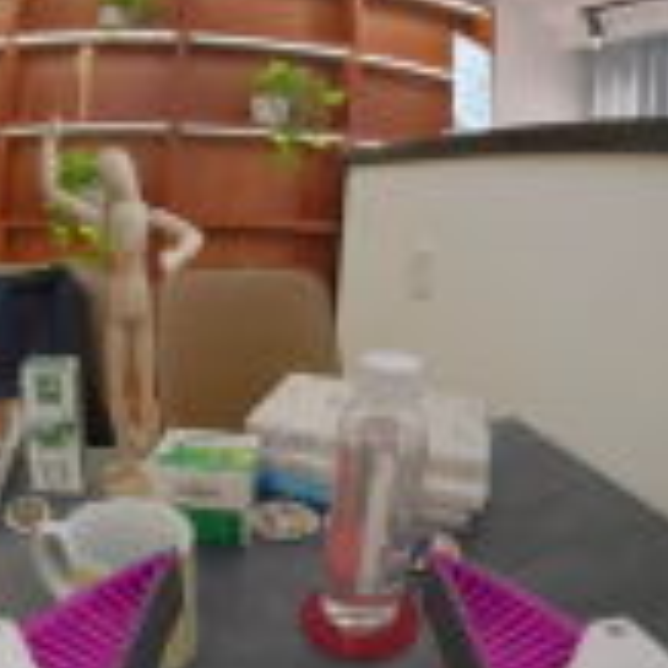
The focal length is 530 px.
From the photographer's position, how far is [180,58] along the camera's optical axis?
6.711ft

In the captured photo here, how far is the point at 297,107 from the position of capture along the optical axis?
2223 millimetres

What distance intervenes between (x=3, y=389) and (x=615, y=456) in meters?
1.063

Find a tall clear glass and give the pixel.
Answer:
[364, 493]

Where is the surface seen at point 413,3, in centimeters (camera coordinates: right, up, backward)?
(44.4, 172.9, -239.3)

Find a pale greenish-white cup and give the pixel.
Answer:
[101, 542]

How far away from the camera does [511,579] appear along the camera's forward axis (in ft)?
1.326

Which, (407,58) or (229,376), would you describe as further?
(407,58)

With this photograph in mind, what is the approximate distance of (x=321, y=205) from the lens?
259.6 cm

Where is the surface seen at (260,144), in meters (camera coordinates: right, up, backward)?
(-0.339, 0.903, -2.416)

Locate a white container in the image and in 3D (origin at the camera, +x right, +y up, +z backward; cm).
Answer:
(291,444), at (-4.0, -10.4, -49.8)

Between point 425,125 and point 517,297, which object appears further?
point 425,125

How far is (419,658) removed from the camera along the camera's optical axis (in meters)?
0.315

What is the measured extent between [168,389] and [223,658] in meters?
0.798

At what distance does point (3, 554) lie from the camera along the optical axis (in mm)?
355

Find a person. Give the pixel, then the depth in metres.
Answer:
[137,278], 0.443 metres

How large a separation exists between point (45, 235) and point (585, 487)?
237.2 cm

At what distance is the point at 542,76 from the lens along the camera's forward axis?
251.2cm

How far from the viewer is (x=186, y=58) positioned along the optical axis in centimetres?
206.2

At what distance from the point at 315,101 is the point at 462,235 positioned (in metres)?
1.620

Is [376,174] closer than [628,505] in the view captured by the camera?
No
